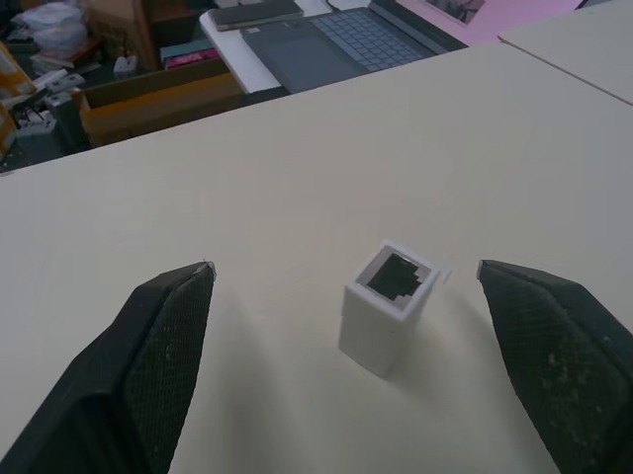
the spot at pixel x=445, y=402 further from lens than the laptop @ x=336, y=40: no
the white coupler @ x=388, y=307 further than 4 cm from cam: yes
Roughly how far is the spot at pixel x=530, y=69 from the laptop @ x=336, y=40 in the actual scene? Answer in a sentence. The Euclidean distance from the spot at pixel x=530, y=69 to the laptop @ x=336, y=40 measures 33.3 cm.
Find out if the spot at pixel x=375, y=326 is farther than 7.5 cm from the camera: yes
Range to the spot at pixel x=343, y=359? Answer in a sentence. The z-distance from the camera to the spot at pixel x=343, y=359 is 11.4 cm.
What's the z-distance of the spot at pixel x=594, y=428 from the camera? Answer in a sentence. By my estimate, the spot at pixel x=594, y=428 is 6.2 cm from the camera.
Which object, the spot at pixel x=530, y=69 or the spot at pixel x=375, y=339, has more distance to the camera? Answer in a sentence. Between the spot at pixel x=530, y=69 and the spot at pixel x=375, y=339, the greater distance from the camera belongs to the spot at pixel x=530, y=69.
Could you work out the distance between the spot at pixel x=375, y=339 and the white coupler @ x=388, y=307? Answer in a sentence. The 3D distance between the spot at pixel x=375, y=339 and the white coupler @ x=388, y=307 comes to 1.4 cm.
